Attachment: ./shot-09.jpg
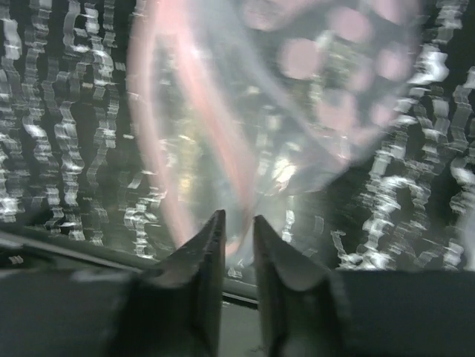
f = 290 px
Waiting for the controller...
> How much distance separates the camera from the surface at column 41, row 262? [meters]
0.522
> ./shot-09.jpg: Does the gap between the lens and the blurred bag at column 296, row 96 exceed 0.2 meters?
Yes.
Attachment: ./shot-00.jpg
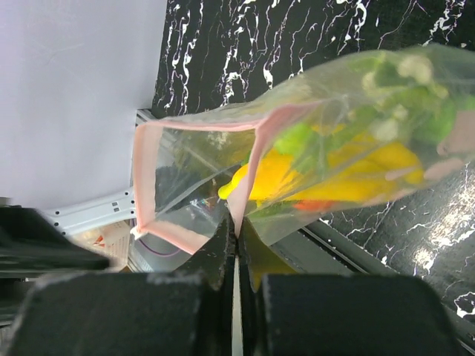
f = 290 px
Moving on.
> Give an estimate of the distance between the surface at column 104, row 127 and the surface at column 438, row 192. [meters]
0.741
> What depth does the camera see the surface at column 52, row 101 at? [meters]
0.635
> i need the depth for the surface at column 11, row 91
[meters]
0.575
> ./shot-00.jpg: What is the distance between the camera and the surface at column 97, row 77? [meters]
0.677
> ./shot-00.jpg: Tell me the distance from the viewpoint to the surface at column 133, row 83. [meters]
0.751
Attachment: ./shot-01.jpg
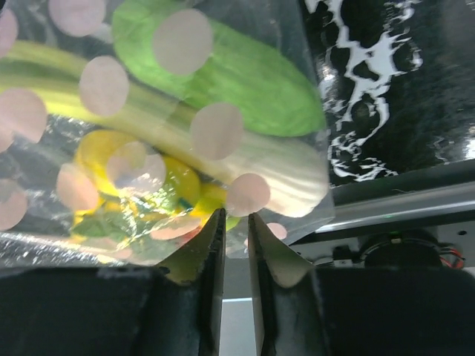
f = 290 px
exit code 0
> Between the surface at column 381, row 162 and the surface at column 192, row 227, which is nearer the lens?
surface at column 192, row 227
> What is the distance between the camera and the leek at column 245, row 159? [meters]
0.165
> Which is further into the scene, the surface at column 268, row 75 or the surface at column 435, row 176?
surface at column 435, row 176
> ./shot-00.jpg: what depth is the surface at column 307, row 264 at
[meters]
0.516
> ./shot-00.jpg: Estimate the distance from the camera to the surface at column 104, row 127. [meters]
0.760
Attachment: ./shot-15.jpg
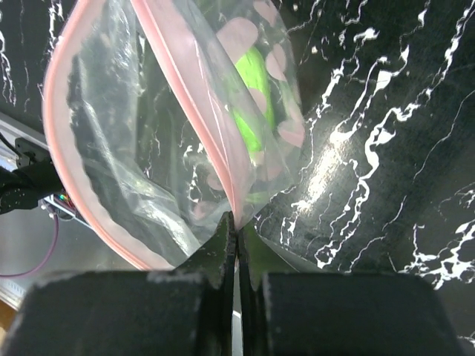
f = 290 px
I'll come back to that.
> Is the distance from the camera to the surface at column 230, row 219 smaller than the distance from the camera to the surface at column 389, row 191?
Yes.
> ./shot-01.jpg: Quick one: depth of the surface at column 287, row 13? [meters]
0.161
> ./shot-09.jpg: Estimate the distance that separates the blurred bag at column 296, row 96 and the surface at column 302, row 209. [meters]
0.152
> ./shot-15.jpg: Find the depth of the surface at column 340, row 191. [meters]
0.366
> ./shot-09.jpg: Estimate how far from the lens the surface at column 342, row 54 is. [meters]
0.341
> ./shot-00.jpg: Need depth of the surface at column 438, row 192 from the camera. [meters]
0.363
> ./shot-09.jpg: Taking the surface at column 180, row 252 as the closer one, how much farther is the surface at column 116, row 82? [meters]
0.308
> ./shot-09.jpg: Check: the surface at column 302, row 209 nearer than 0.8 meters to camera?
Yes.
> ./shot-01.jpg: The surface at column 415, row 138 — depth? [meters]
0.201
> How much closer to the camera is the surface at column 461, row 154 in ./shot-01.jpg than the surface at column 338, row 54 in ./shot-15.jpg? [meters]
0.108
